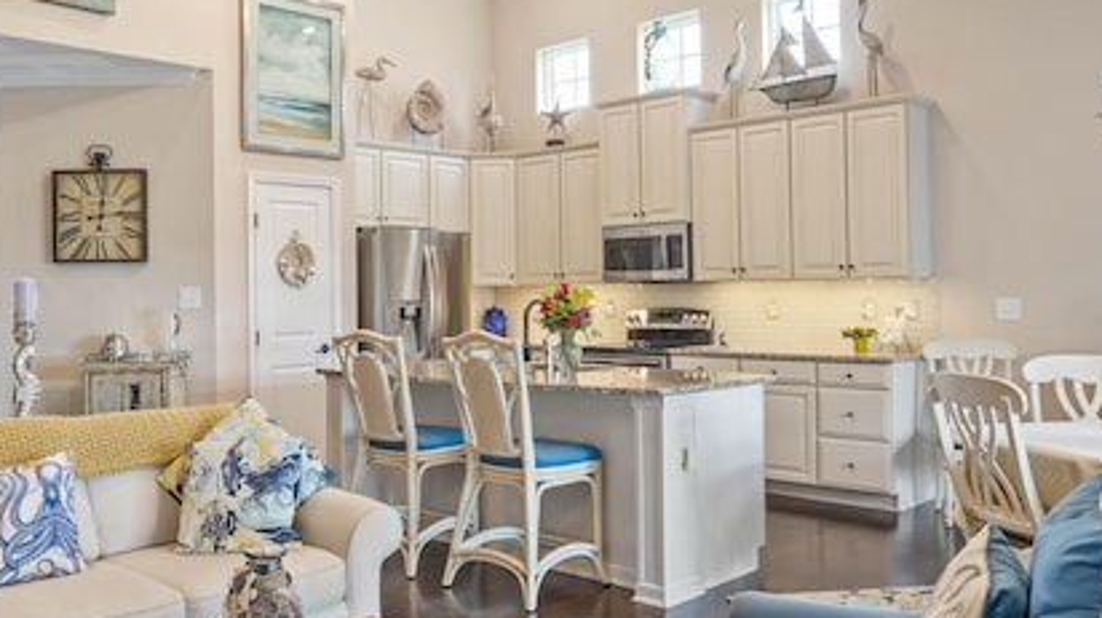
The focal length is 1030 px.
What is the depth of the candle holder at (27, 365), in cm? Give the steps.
Edge pixels: (25, 325), (28, 416)
Physical size ≈ 37.5 cm
Size in the image = √((28 − 25)² + (416 − 325)²) = 91 px
Depth = focal length × physical size / size in the image = 1030 × 37.5 / 91 = 424.5 cm
